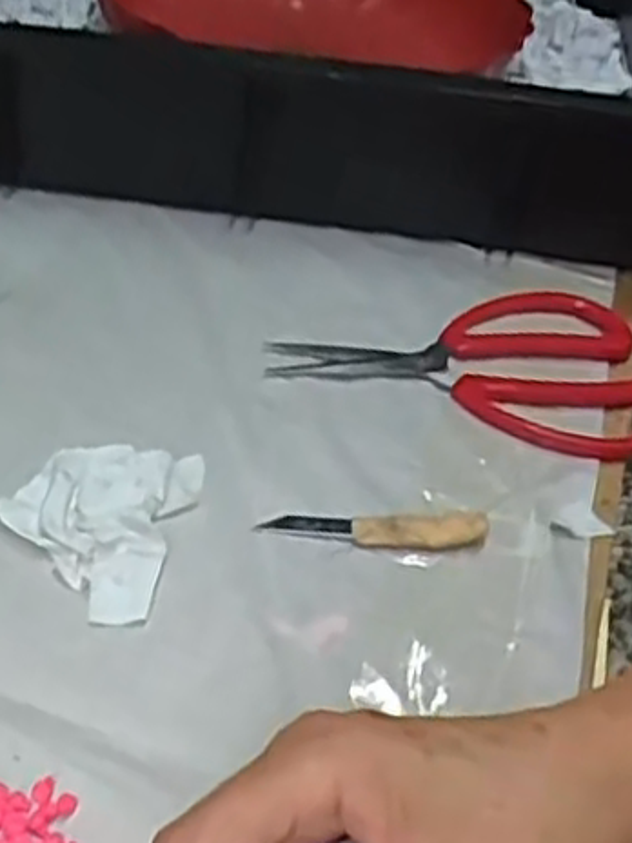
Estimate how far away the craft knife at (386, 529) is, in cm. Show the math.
Edge pixels: (255, 529), (489, 524)
True size across the line of sight ≈ 8.6 cm
Size in pixels = √((489 − 255)² + (529 − 524)²) = 234 px
Focal length ≈ 1090 px
Depth = focal length × true size ÷ size in pixels = 1090 × 8.6 ÷ 234 = 40.1 cm
